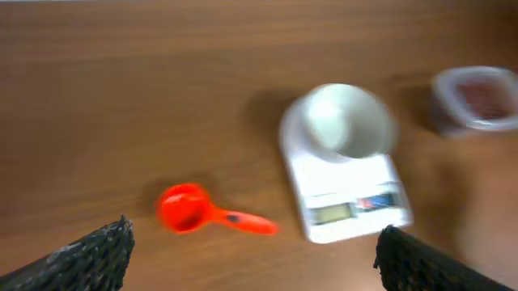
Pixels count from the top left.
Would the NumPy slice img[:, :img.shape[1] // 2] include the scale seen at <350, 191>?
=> No.
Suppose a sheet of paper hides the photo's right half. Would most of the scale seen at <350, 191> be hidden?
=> Yes.
